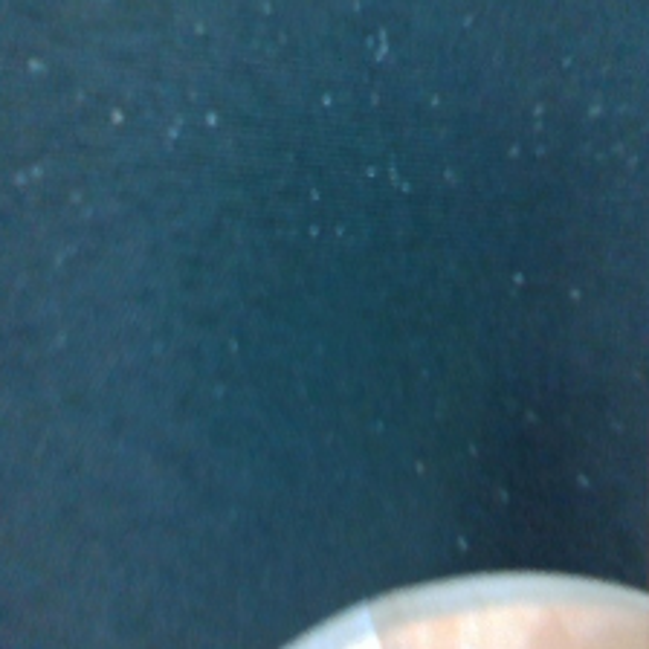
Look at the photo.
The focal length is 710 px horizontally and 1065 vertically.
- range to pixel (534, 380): 8.2 centimetres
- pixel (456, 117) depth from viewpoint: 8.0 centimetres
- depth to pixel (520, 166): 8.1 centimetres
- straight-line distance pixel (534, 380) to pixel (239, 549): 3.6 centimetres
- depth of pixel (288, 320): 7.9 centimetres
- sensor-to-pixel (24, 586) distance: 7.8 centimetres
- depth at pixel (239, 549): 8.0 centimetres
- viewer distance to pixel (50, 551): 7.8 centimetres
